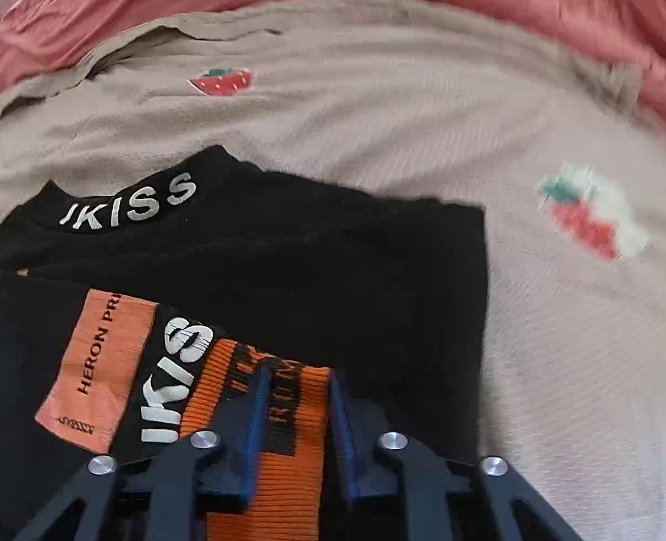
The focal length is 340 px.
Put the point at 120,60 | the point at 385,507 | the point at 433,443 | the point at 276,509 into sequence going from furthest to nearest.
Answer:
the point at 120,60 → the point at 433,443 → the point at 276,509 → the point at 385,507

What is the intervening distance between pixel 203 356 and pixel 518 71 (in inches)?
16.51

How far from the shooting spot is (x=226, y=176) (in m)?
0.176

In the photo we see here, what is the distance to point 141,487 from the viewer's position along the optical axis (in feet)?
0.179

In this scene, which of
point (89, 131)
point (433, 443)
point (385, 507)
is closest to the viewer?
point (385, 507)

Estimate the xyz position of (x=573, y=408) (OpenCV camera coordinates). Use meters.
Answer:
(0.115, 0.061, 0.118)

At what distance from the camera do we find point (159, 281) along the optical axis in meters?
0.139

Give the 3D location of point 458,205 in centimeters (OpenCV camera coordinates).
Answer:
(6.2, -3.2, 15.6)

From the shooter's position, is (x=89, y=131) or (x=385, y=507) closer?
(x=385, y=507)

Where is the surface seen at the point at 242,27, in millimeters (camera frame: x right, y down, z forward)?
(-94, -282, 304)

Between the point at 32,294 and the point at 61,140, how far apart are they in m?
0.187

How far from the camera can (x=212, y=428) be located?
78mm

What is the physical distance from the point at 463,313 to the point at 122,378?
133mm

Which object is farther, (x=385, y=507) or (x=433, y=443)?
(x=433, y=443)

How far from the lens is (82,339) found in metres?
0.107

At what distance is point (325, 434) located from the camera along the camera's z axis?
0.329 feet

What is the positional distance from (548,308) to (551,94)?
28.6 cm

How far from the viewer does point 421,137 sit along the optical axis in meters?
0.210

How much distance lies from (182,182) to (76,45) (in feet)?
1.183

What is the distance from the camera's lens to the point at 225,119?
215 mm

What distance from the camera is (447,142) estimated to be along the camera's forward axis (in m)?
0.209

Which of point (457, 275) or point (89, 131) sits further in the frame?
point (89, 131)

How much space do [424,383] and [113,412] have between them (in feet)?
0.374
